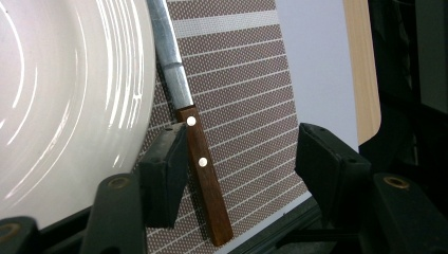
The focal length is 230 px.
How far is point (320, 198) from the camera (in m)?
0.08
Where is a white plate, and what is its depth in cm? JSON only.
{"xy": [78, 55], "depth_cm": 9.9}
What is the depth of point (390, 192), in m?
0.06
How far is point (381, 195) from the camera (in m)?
0.06
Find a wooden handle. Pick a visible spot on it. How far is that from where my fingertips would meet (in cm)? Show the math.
Where the fingertips would meet: at (241, 144), depth ≈ 11.2 cm
Wooden handle: at (201, 166), depth ≈ 14.8 cm
Ahead = object depth − fingertip depth = 14.8 − 11.2 = 3.6 cm
Right of the fingertips ≈ -2.3 cm
Down from the fingertips ≈ 1.7 cm
Straight-line distance = √(ahead² + right² + down²) = √(3.6² + (-2.3)² + 1.7²) = 4.6 cm
